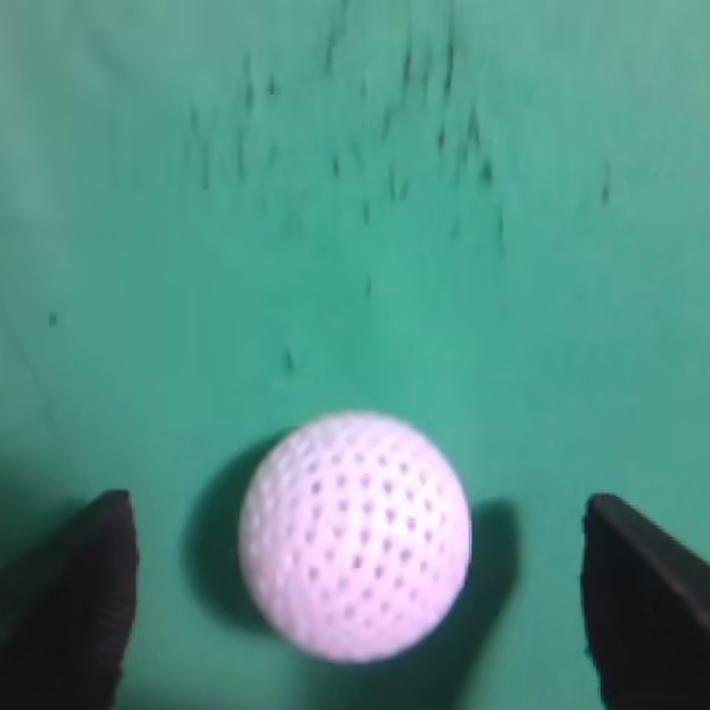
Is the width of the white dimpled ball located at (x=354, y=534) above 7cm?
no
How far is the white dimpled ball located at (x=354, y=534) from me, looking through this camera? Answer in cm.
11.8
